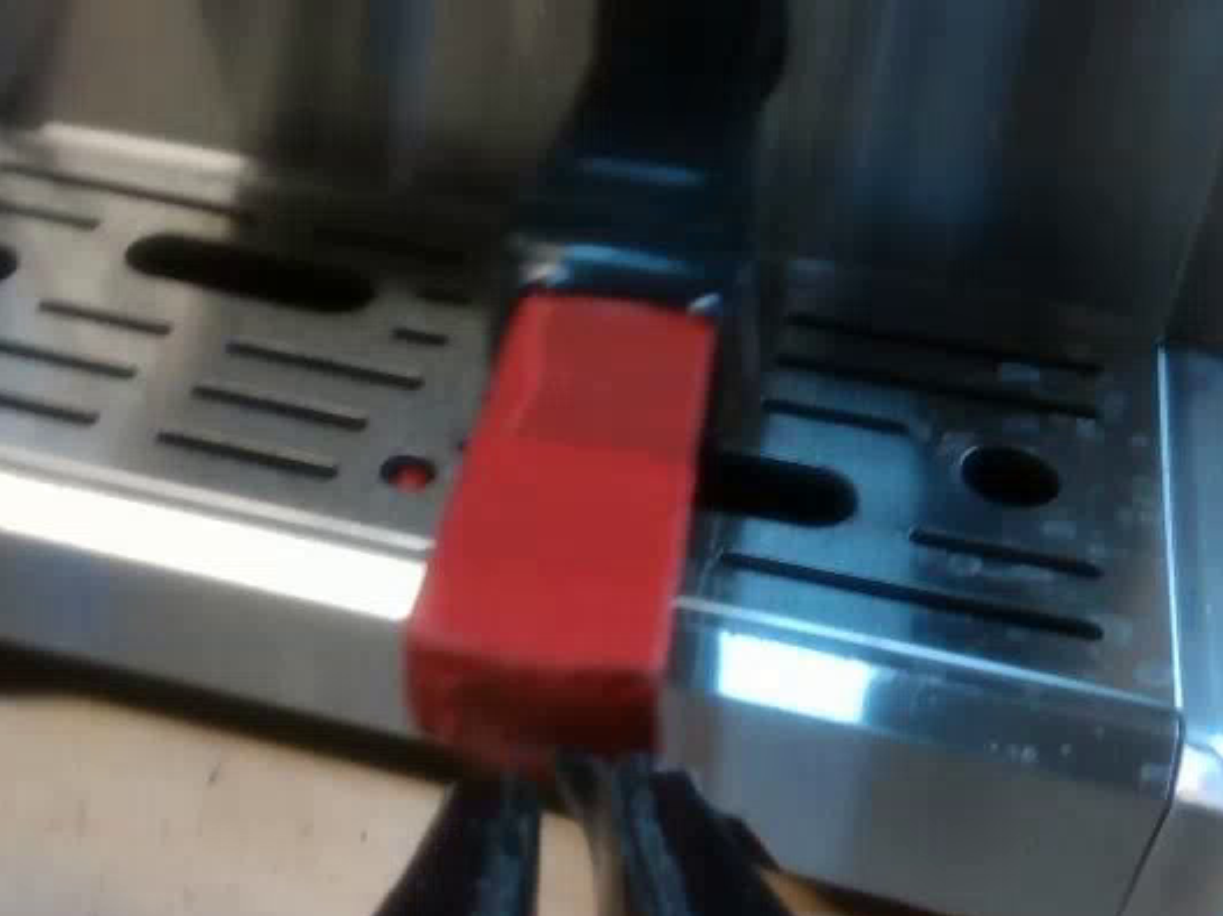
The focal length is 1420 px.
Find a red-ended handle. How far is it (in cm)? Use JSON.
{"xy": [540, 633], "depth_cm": 11.4}
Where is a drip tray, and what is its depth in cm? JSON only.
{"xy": [136, 401], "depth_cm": 28.2}
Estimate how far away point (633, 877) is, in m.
0.096
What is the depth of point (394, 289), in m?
0.315
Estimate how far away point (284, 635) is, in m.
0.257
